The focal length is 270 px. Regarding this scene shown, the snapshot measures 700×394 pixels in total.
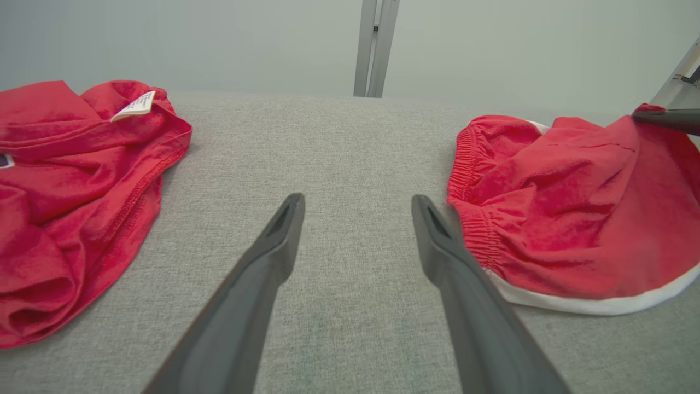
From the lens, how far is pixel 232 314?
0.201 feet

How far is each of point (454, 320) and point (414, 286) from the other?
0.348 feet

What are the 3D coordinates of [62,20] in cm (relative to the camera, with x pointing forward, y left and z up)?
(51.6, 59.8, 35.0)

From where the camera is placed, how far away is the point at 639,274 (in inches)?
6.70

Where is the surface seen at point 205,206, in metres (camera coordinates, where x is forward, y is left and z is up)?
(0.200, 0.108, -0.013)

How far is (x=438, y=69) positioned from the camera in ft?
2.265

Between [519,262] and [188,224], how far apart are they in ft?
0.694

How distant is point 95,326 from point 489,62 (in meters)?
0.852

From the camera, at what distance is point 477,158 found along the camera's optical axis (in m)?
0.236

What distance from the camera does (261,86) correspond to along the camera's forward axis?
66.4cm

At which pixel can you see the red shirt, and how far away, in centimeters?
(66, 180), 17.4 centimeters

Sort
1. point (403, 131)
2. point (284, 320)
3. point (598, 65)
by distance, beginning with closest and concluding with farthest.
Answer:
point (284, 320) < point (403, 131) < point (598, 65)

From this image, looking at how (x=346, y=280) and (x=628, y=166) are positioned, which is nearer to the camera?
(x=346, y=280)

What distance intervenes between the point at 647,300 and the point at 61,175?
1.354ft

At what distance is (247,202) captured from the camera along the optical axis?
0.207 meters

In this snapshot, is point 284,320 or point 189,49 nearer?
point 284,320

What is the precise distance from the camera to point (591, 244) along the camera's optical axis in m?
0.184

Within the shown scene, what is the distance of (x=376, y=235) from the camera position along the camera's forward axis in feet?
0.640
